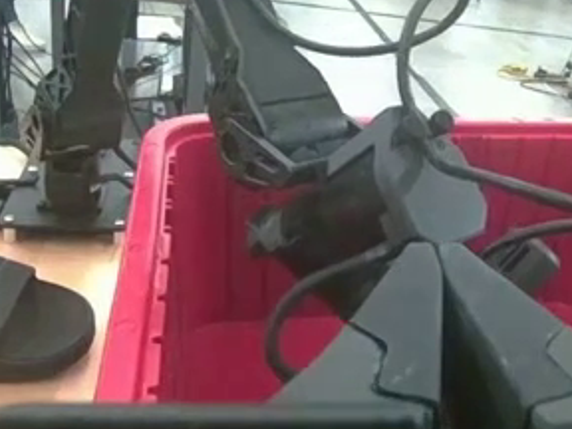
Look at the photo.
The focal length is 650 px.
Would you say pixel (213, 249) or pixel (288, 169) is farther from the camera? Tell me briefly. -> Between pixel (213, 249) and pixel (288, 169), the object deeper in the scene is pixel (213, 249).
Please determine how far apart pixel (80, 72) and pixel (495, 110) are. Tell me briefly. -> Pixel (80, 72) and pixel (495, 110) are 3560 mm apart.
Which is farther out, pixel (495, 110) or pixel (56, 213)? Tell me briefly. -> Between pixel (56, 213) and pixel (495, 110), the one that lies farther from the camera is pixel (495, 110).
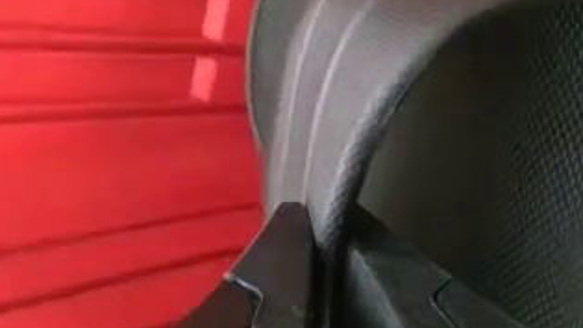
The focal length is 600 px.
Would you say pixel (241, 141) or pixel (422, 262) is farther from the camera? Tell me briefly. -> Between pixel (241, 141) and pixel (422, 262), the object deeper in the scene is pixel (241, 141).
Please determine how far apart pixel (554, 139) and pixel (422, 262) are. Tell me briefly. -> Pixel (554, 139) and pixel (422, 262) are 69 mm apart.
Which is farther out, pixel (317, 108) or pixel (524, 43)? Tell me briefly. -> Between pixel (524, 43) and pixel (317, 108), the one that lies farther from the camera is pixel (524, 43).
